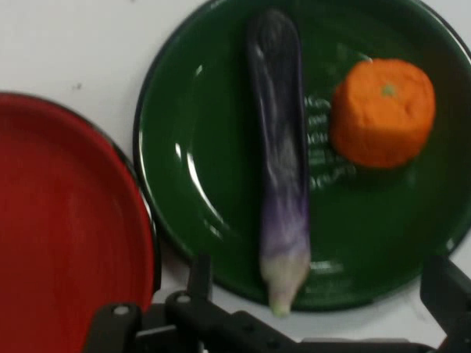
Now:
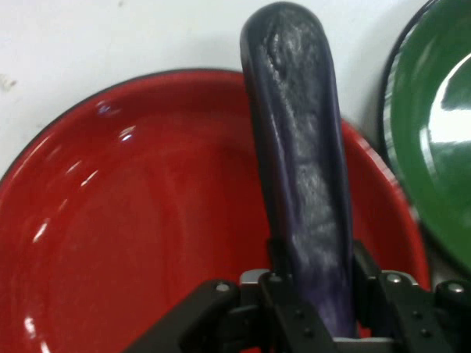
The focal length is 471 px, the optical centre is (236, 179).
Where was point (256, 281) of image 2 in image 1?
on the gripper
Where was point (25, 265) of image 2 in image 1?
out of view
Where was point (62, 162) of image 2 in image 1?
out of view
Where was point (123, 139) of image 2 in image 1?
out of view
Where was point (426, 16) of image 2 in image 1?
[176, 41]
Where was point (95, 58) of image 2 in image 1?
out of view
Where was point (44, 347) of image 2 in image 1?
out of view
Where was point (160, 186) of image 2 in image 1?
out of view
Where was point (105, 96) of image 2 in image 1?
out of view
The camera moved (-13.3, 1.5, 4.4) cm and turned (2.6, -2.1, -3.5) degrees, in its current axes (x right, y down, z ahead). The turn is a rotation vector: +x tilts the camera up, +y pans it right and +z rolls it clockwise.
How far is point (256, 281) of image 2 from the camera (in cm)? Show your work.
Same point in image 1: it moves with the camera, so can't triangulate
Depth by eye ≈ 14.7 cm
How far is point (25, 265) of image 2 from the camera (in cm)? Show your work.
Same point in image 1: out of view, so can't triangulate
Depth by eye ≈ 27.6 cm
